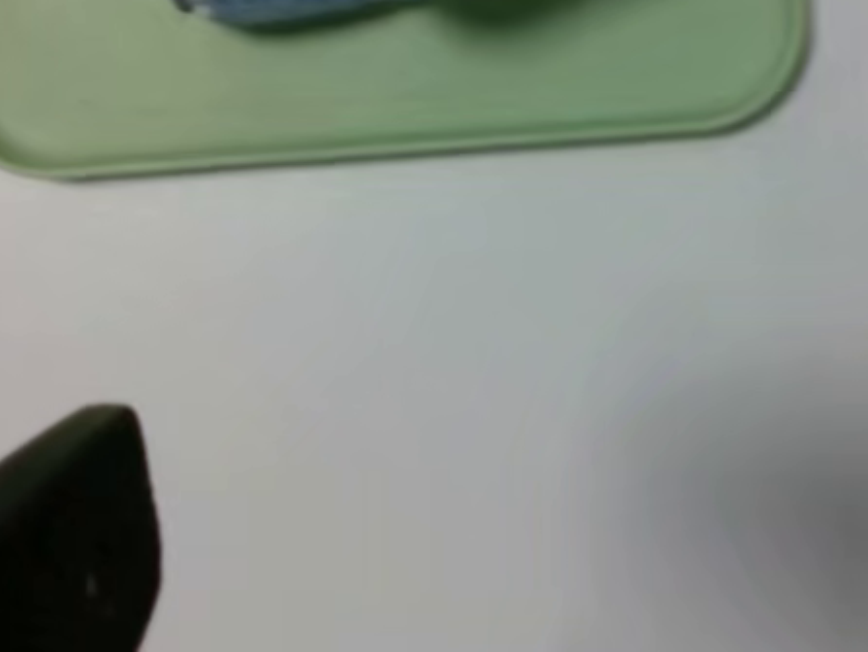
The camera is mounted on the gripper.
How far apart are the jaw tips and the tray at (654, 24)?
A. 38.7 centimetres B. 26.0 centimetres
Answer: B
